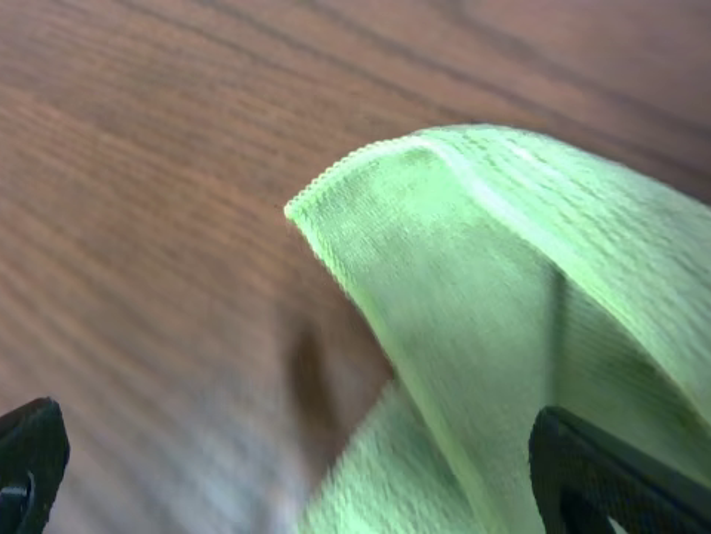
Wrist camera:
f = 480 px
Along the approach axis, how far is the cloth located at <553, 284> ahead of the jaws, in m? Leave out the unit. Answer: 0.052
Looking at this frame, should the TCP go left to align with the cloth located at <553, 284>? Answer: No
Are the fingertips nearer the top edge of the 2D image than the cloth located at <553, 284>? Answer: No
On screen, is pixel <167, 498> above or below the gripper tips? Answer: Below
